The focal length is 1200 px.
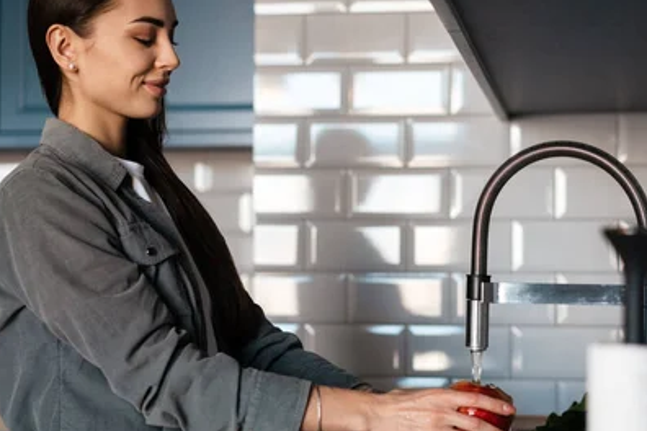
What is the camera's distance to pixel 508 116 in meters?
2.26

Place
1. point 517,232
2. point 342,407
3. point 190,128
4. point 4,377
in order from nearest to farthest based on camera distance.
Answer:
point 342,407
point 4,377
point 517,232
point 190,128

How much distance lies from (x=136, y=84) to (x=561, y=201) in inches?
36.2

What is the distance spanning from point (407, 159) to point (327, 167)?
0.51ft

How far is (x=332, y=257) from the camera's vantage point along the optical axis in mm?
2312

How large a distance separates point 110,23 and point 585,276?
1040 millimetres

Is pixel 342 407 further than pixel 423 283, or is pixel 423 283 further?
pixel 423 283

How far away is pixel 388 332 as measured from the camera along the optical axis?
2292 millimetres

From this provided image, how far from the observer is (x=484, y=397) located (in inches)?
46.1

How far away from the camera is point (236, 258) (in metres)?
3.15

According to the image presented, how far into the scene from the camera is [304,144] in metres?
2.31

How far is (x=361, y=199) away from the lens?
2.31 m

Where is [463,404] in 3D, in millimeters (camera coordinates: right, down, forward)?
(138, 186, 1179)

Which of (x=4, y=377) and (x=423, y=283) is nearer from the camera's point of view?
(x=4, y=377)

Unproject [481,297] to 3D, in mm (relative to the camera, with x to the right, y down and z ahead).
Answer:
(189, 99, 1435)

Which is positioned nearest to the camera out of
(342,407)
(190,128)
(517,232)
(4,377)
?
(342,407)

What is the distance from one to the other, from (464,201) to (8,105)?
1.28m

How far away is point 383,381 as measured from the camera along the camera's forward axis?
2289 mm

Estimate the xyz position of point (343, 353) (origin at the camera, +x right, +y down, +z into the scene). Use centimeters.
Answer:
(4, 26, 229)

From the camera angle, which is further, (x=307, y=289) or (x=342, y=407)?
(x=307, y=289)

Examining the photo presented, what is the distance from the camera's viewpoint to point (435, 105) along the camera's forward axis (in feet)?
7.53

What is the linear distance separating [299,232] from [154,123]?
0.52 metres

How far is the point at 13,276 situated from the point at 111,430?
23 centimetres
